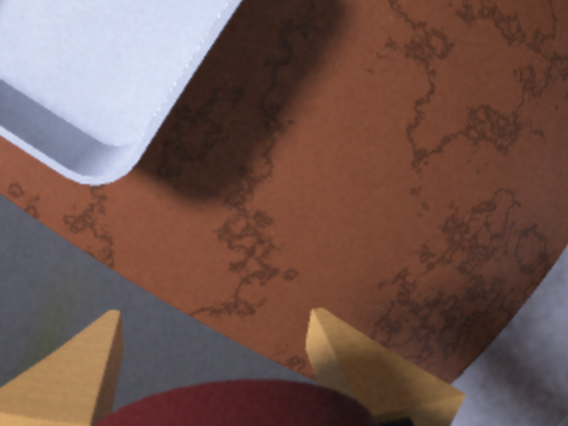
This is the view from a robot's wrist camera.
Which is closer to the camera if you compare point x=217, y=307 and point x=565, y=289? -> point x=217, y=307
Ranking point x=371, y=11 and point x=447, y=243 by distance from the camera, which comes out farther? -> point x=447, y=243
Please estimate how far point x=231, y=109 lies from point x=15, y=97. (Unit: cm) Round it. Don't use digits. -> sixteen centimetres
